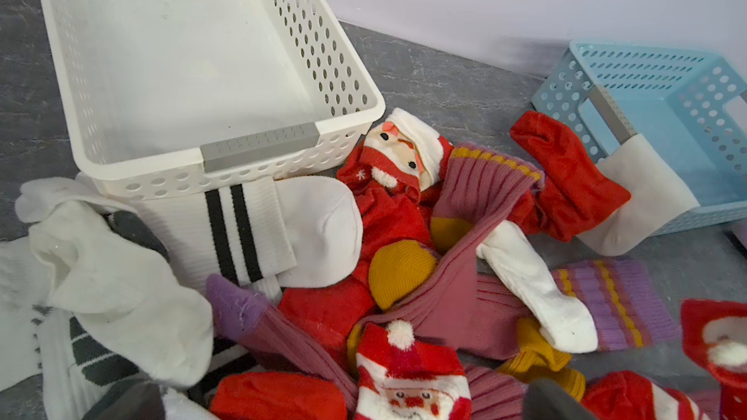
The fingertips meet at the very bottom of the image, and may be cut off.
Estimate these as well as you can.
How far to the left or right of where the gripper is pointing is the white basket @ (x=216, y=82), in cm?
11.4 centimeters left
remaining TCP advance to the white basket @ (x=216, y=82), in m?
About 0.307 meters
